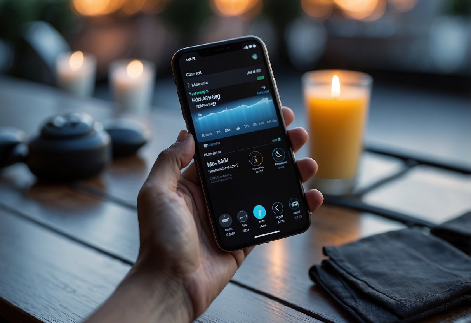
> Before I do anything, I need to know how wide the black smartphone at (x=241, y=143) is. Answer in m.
0.07 meters
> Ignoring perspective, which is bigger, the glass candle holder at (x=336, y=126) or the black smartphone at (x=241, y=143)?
It's the black smartphone.
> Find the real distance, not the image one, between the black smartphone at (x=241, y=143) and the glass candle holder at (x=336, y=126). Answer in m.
Roughly 0.15 meters.
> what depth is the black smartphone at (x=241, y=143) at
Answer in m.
The black smartphone at (x=241, y=143) sits about 0.57 meters away.
